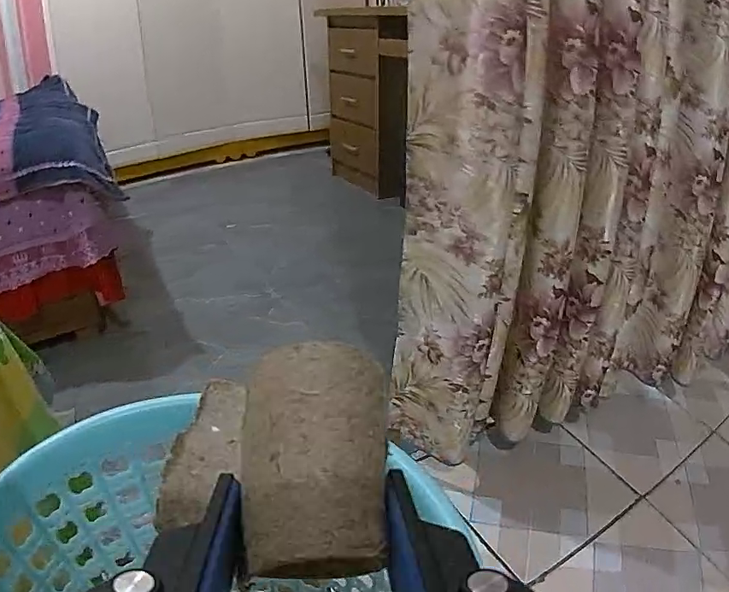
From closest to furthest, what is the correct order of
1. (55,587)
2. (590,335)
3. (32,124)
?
(55,587) < (590,335) < (32,124)

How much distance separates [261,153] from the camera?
2.610 meters

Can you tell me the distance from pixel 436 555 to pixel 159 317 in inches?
52.33

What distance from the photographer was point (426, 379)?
749mm

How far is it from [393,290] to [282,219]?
623 millimetres

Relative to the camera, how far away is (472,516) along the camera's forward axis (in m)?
0.773

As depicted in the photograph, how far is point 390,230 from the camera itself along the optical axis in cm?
176.0

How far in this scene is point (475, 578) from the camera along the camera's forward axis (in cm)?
7.5

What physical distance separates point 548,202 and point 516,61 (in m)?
0.212

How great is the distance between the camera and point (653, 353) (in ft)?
3.091

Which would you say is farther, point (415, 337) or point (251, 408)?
point (415, 337)

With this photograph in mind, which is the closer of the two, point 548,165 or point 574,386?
point 548,165

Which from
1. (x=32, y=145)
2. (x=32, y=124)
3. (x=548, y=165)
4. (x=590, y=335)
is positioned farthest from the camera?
(x=32, y=124)

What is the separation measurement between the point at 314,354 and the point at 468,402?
0.664 meters

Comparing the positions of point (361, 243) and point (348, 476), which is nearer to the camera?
point (348, 476)

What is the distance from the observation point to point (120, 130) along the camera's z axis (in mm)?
2184

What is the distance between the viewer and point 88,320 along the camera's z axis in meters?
1.143

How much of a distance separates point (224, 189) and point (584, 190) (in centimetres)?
174.7

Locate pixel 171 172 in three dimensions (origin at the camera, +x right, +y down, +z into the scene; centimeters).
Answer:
(-92.4, -61.7, 240.1)

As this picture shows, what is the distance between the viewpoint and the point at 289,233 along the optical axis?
5.689ft

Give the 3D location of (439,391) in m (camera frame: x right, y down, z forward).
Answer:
(0.109, 0.136, 0.744)

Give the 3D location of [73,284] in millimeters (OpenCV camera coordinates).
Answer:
(-651, -37, 1061)

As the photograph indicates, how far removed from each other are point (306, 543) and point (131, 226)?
196.7cm
